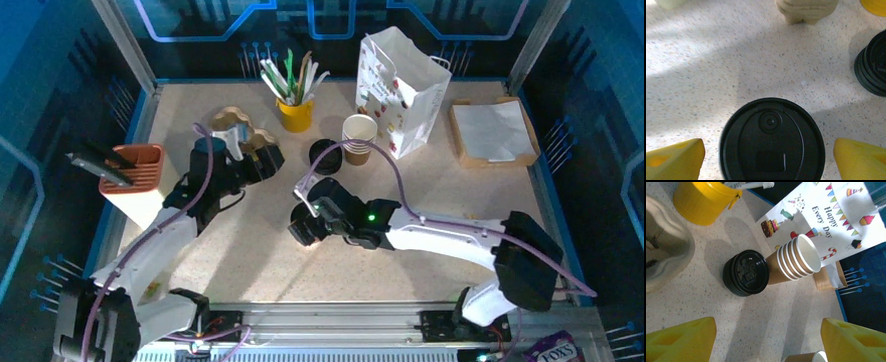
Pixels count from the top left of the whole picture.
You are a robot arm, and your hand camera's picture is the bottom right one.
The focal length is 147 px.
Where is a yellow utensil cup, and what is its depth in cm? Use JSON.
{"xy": [702, 201], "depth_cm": 25.8}
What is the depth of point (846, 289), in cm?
74.6
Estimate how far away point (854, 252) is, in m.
0.347
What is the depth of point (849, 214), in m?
0.320
